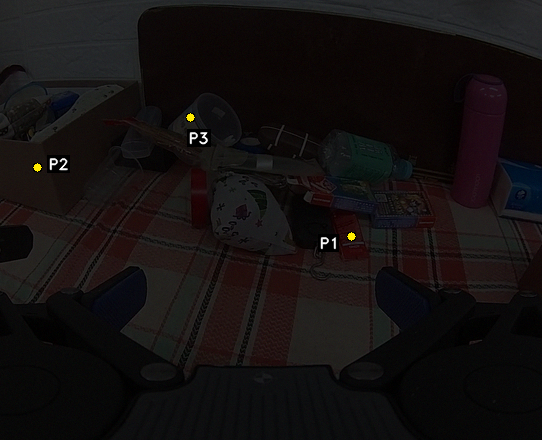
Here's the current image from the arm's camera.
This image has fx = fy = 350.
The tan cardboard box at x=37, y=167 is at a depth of 39.4 centimeters.
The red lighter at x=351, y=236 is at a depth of 42.5 centimeters.
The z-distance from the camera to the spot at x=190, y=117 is 48.2 centimeters.
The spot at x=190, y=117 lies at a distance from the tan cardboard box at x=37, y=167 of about 23.5 centimeters.
